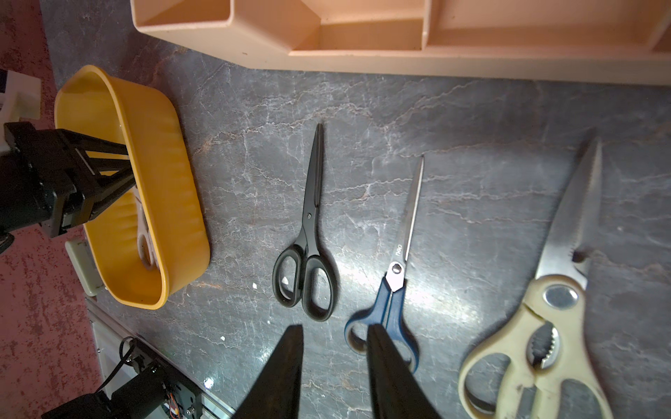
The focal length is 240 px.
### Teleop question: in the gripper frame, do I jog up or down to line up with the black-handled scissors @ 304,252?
The gripper should go down.

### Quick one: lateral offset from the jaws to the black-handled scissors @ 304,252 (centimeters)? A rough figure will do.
3 centimeters to the left, roughly.

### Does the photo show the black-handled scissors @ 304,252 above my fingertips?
Yes.

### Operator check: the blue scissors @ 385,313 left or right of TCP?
It's right for the blue scissors @ 385,313.

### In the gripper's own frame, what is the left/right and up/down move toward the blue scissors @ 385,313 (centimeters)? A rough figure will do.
Go 5 centimeters to the right and 8 centimeters down.

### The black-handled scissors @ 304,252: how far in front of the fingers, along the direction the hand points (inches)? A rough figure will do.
That'd be 5 inches.

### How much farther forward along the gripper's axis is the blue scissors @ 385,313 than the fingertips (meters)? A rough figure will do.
Approx. 0.08 meters.

